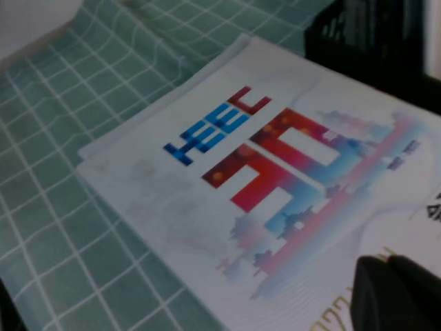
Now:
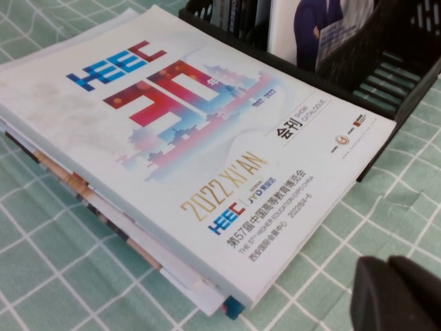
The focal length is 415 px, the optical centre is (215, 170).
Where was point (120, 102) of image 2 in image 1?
[220, 178]
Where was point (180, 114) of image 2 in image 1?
[291, 189]
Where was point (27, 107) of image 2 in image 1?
[124, 196]
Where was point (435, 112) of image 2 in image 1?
out of view
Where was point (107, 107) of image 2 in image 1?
[206, 186]
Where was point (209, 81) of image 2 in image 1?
[325, 135]
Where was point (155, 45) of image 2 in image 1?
[258, 90]
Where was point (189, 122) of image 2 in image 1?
[302, 201]
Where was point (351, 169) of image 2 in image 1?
out of view
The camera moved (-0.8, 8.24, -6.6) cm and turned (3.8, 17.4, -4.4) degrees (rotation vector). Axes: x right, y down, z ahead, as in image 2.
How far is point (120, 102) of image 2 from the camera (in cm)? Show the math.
Match in image 1: (220, 178)
Lens distortion: small
Corrected for the turn = (220, 178) rotated by (-3.8, -17.4, 4.4) degrees = (89, 202)
Shift in y = 202 - 102 = 100 px
Pixels from centre = 202 - 170 = 32 px
Depth = (focal length * move down - pixels from centre * move ahead) / shift = (415 * 8.24 - 32 * (-6.6)) / 100 = (3419.6 - (-211.2)) / 100 = 3630.8 / 100 = 36.3 cm
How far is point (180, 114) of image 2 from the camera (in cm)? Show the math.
Match in image 1: (291, 189)
Lens distortion: small
Corrected for the turn = (291, 189) rotated by (-3.8, -17.4, 4.4) degrees = (161, 218)
Shift in y = 218 - 114 = 104 px
Pixels from centre = 218 - 170 = 48 px
Depth = (focal length * move down - pixels from centre * move ahead) / shift = (415 * 8.24 - 48 * (-6.6)) / 104 = (3419.6 - (-316.8)) / 104 = 3736.4 / 104 = 35.9 cm
